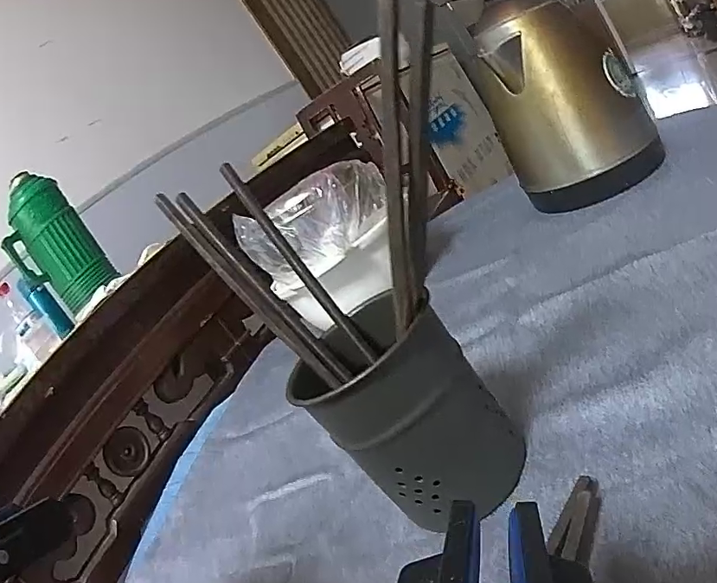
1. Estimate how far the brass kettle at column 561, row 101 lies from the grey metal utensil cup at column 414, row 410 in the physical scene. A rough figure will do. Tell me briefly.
Roughly 356 mm.
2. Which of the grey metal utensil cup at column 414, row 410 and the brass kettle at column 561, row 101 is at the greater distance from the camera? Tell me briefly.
That would be the brass kettle.
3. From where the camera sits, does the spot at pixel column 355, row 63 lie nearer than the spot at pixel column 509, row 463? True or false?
false
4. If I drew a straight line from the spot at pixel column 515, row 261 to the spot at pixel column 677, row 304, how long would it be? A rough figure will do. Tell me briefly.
Looks like 199 mm.
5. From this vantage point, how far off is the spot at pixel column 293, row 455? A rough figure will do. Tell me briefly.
Roughly 424 mm.
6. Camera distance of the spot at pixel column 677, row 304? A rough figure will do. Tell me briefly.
Its depth is about 275 mm.
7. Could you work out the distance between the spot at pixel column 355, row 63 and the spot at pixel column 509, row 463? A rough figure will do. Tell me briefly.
Roughly 2405 mm in a straight line.
